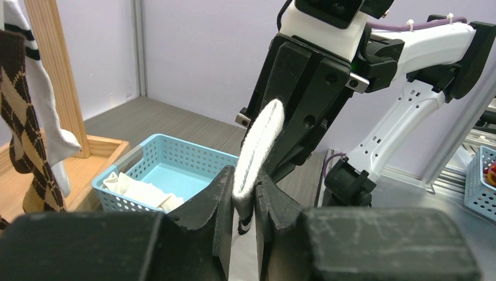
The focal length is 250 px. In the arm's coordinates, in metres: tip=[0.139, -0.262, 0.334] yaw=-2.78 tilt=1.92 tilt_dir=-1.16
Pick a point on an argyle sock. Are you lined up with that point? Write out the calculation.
Argyle sock: at (44, 199)
Where the gripper would land if lowered vertically: (243, 172)
Gap right in the image: about -0.199 m
Gap up in the image: about 0.079 m (measured parallel to the ground, though from here the point appears below the landing spot)
Image right, in the arm's axes = (cos(yaw), sin(yaw)) = (cos(-2.78), sin(-2.78)) = (-0.935, -0.354)
Image up, in the arm's axes = (-sin(yaw), cos(yaw)) = (0.354, -0.935)
Move = gap right * image right + gap up * image up = -0.199 * (-0.935, -0.354) + 0.079 * (0.354, -0.935) = (0.214, -0.003) m
Target = tip + move = (0.139, -0.262) + (0.214, -0.003) = (0.353, -0.265) m
Distance to move = sqrt(0.214^2 + (-0.003)^2) = 0.214 m
Lined up (within 0.02 m)? 0.214 >= 0.02, so no
